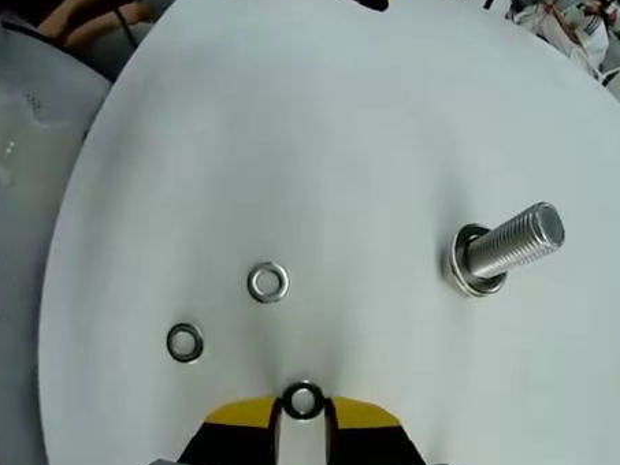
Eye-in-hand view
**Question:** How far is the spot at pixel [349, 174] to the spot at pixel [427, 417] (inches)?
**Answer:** 5.2

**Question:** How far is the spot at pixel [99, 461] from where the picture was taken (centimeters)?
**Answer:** 8.8

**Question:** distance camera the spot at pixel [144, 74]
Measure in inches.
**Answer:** 7.2

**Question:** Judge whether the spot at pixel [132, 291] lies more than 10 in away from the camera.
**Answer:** No

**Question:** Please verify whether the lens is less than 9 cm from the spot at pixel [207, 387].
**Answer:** No

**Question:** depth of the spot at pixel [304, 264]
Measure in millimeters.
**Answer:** 134

